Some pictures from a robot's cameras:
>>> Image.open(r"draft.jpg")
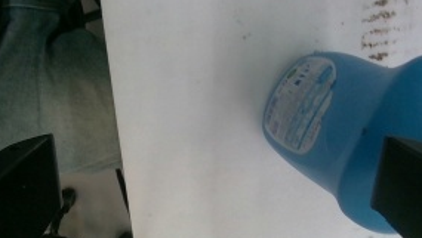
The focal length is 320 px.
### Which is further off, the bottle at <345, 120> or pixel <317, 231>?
pixel <317, 231>

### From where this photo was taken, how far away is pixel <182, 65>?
28.5 centimetres

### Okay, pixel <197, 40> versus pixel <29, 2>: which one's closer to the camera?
pixel <197, 40>

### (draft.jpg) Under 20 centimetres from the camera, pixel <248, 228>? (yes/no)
no

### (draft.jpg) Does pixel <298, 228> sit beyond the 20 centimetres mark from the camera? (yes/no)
yes

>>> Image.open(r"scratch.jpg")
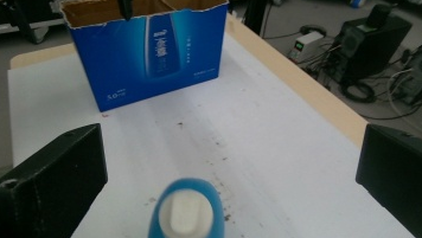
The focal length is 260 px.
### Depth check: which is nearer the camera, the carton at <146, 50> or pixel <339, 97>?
the carton at <146, 50>

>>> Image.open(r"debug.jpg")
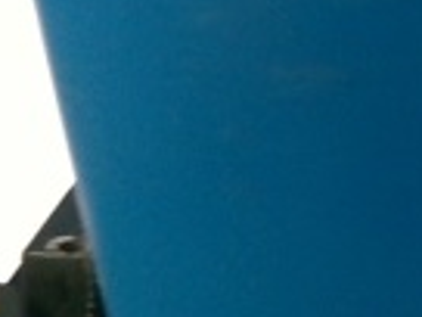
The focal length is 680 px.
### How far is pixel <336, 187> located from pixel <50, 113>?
20.6 centimetres

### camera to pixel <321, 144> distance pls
4.1 centimetres

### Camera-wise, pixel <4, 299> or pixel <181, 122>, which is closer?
pixel <181, 122>

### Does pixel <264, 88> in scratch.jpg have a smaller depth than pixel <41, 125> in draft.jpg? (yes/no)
no

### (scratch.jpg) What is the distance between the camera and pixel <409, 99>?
151.0 centimetres

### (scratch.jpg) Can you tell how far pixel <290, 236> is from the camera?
33.4 centimetres

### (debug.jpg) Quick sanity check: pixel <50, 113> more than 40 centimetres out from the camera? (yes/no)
no

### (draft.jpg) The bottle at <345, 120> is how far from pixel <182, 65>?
15.8 centimetres

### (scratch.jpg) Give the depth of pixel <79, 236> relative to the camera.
31.7 centimetres

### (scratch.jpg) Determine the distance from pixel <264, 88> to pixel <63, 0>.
161.0 centimetres

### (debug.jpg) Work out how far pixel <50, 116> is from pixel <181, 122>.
20.1 centimetres

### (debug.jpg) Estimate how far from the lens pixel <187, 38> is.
3.9 centimetres

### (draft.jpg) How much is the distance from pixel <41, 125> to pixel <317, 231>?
32.0 centimetres

